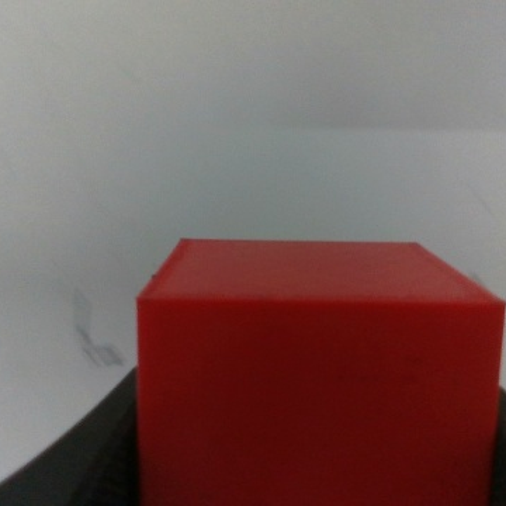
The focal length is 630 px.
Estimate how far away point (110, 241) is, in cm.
24.3
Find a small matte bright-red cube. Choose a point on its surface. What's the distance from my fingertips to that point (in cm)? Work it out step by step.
Where the fingertips would meet: pixel (301, 421), depth ≈ 11.9 cm
Small matte bright-red cube: pixel (318, 373), depth ≈ 9.2 cm
Forward = object depth − fingertip depth = 9.2 − 11.9 = -2.7 cm
Right of the fingertips ≈ 0.1 cm
Down from the fingertips ≈ -1.4 cm
Distance = √(forward² + right² + down²) = √((-2.7)² + 0.1² + (-1.4)²) = 3.0 cm
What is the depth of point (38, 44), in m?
0.238
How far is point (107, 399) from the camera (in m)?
0.101
